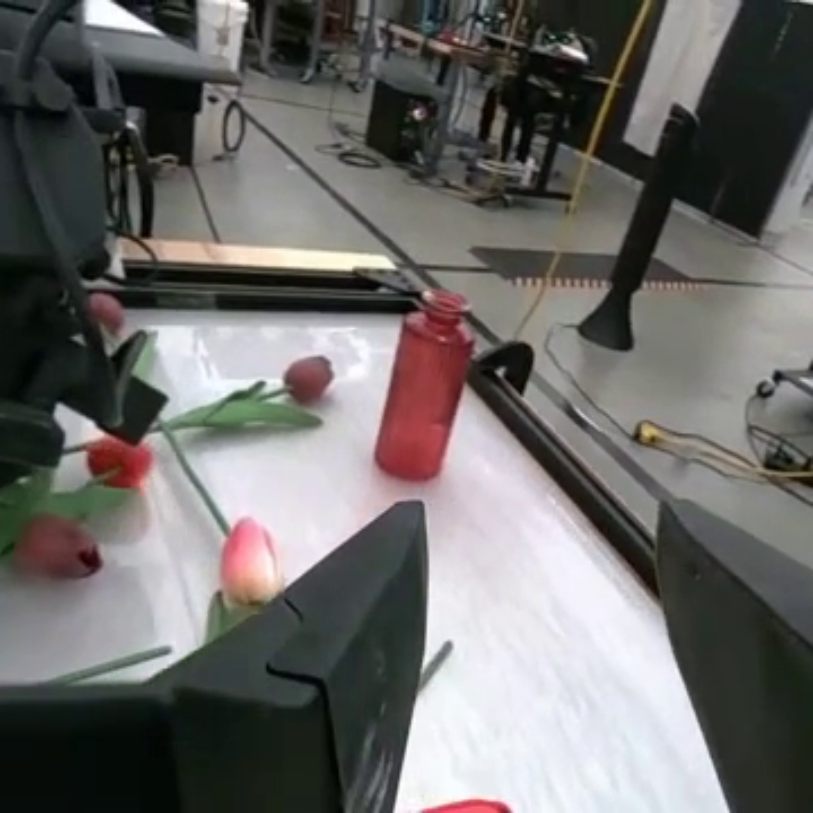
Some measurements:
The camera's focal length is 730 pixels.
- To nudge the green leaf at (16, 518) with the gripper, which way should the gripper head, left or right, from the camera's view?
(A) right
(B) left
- B
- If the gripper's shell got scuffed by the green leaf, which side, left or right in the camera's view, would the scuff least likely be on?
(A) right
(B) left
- A
